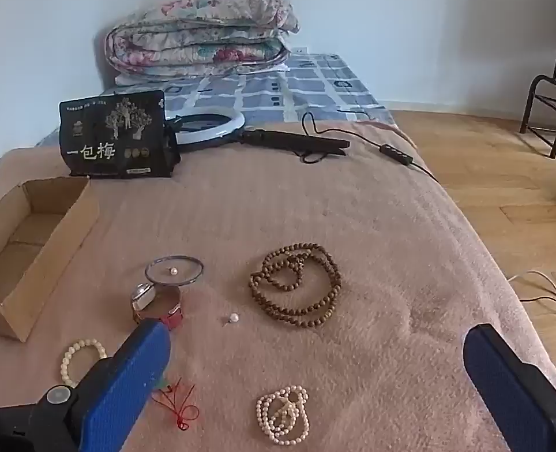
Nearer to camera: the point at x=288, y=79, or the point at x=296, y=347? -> the point at x=296, y=347
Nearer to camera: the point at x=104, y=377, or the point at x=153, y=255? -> the point at x=104, y=377
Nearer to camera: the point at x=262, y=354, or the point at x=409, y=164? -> the point at x=262, y=354
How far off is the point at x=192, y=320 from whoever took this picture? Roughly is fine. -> 36 cm
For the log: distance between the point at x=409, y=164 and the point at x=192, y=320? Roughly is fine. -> 48 cm
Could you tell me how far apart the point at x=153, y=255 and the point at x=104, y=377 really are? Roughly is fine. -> 38 cm
